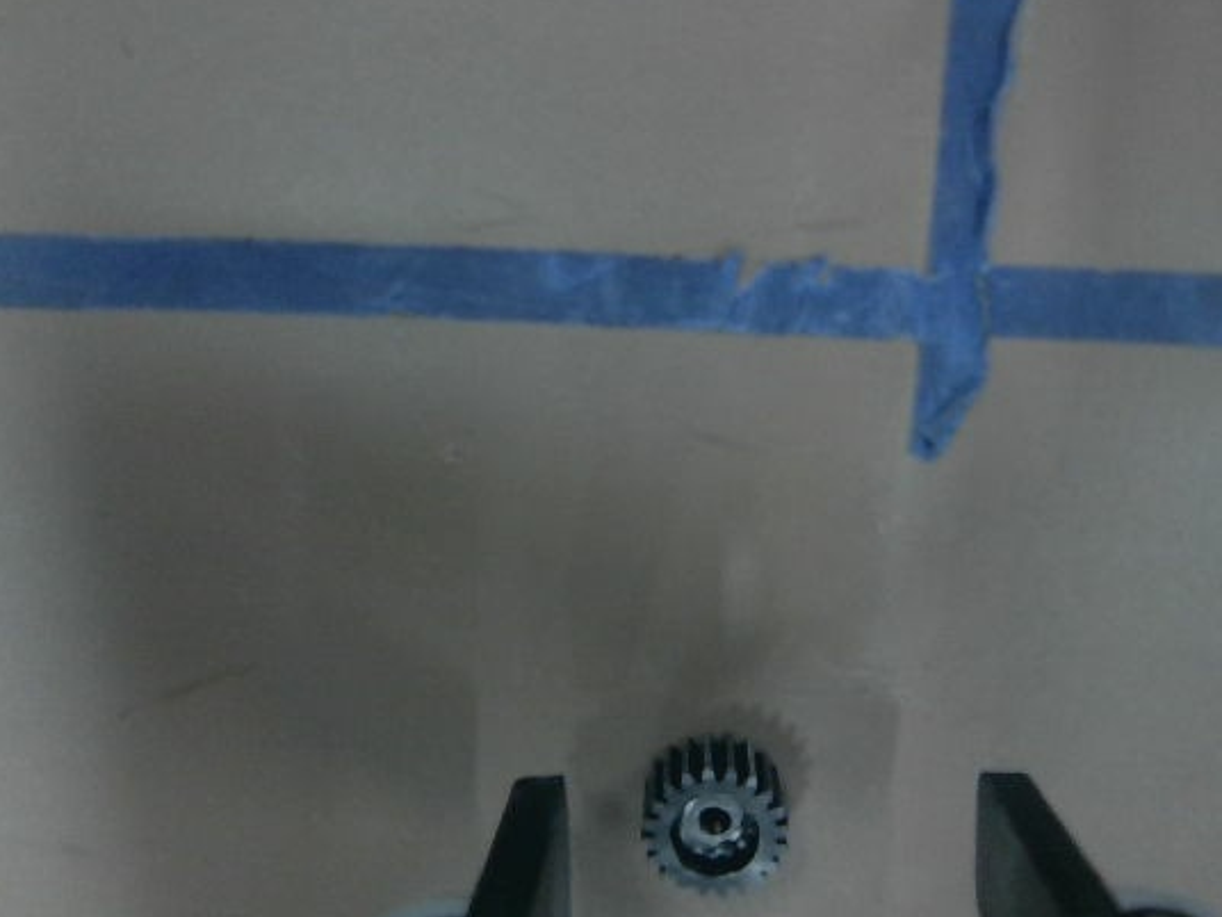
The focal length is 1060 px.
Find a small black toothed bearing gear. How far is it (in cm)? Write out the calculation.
Position in the image: (714, 817)
Endpoints: (714, 735), (714, 890)
Span in pixels = 890 - 735 = 155 px
Physical span ~ 2.3 cm
Distance from the camera = focal length * physical span / span in pixels = 1060 * 2.3 / 155 = 15.7 cm
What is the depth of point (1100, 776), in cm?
16.4
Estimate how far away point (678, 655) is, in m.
0.16
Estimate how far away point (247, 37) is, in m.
0.14
